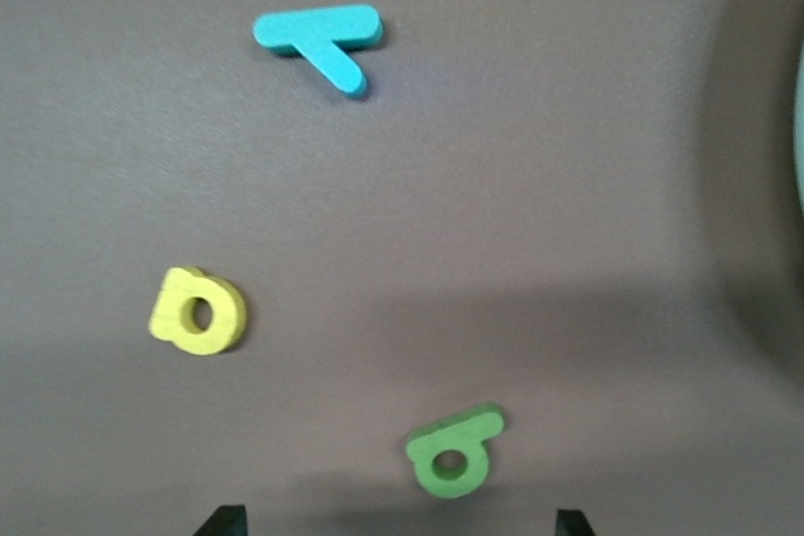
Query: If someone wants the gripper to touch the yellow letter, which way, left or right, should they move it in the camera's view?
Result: Left.
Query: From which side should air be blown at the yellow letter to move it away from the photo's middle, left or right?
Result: Right.
